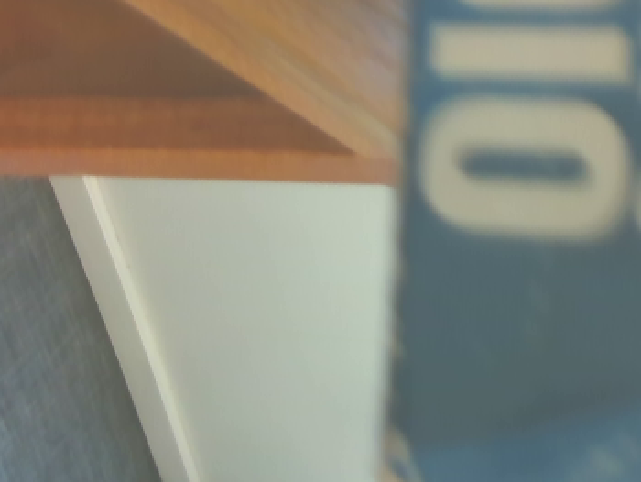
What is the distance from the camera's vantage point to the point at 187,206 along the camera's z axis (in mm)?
1575

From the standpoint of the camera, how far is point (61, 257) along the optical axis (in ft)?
5.330

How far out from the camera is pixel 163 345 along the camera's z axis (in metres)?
1.744

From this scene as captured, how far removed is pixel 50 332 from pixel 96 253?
132 mm

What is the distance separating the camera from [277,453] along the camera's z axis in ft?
5.789

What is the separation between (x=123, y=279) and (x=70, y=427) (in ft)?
0.745

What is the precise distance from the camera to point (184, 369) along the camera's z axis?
1753mm

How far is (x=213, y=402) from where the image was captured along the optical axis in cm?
176.6

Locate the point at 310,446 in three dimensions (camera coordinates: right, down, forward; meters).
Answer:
(-0.015, 0.316, 1.724)

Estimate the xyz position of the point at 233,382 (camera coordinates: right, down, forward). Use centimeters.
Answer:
(-13.2, 21.6, 172.3)

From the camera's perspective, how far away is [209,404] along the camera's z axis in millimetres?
1772

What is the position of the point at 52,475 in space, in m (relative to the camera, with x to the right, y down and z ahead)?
(-0.379, 0.334, 1.640)

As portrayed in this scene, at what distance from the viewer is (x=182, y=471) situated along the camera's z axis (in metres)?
1.862

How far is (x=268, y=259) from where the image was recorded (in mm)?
1567
